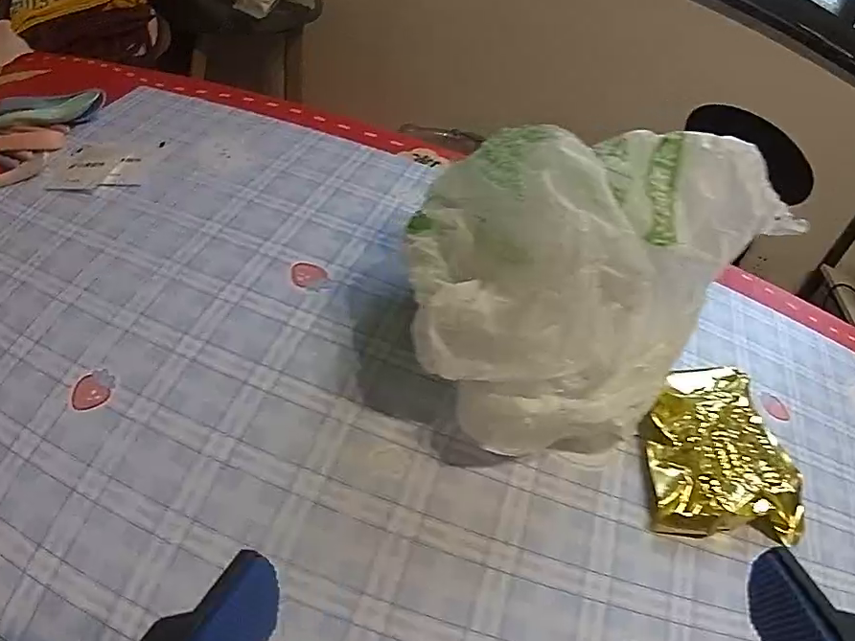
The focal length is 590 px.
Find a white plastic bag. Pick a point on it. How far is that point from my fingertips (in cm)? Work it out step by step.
Where the fingertips would meet: pixel (513, 548), depth ≈ 13.1 cm
White plastic bag: pixel (565, 264), depth ≈ 26.0 cm
Forward = object depth − fingertip depth = 26.0 − 13.1 = 12.9 cm
Right of the fingertips ≈ 2.3 cm
Down from the fingertips ≈ -9.3 cm
Straight-line distance = √(forward² + right² + down²) = √(12.9² + 2.3² + (-9.3)²) = 16.1 cm
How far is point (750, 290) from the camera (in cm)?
52.5
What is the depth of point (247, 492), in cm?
26.1
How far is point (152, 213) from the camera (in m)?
0.355
